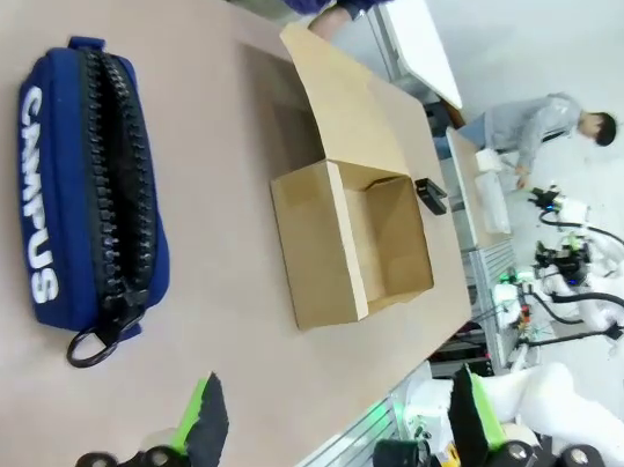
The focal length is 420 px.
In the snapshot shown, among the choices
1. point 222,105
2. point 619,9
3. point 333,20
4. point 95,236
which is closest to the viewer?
point 95,236

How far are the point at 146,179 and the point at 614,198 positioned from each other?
2.59 metres

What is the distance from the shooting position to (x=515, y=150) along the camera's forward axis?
1.83 metres

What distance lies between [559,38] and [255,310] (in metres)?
2.73

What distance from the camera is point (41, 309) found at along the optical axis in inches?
11.35

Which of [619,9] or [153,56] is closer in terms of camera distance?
[153,56]

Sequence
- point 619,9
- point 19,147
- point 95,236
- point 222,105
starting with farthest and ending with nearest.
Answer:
point 619,9
point 222,105
point 19,147
point 95,236

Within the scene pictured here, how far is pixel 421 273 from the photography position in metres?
0.65

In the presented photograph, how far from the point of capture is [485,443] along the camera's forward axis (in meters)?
0.09

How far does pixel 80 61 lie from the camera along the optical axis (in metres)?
0.28

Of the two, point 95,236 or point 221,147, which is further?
point 221,147

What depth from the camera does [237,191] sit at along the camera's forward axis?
1.653ft

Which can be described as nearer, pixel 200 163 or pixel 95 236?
pixel 95 236

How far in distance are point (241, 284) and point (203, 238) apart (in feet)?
0.23

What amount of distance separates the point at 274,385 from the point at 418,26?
104.7cm

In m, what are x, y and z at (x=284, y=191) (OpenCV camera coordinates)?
(-0.035, -0.053, 0.528)

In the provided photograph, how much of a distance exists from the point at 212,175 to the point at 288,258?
13.9cm

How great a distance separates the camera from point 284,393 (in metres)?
0.48

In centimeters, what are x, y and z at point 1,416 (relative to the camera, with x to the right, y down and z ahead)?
(-26.5, 15.2, 26.2)

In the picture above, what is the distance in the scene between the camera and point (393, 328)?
65.1cm

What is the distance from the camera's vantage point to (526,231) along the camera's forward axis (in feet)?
5.99

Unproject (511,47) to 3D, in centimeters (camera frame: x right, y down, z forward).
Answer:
(130.9, -124.3, 237.9)

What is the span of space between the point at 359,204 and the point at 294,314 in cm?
23.3
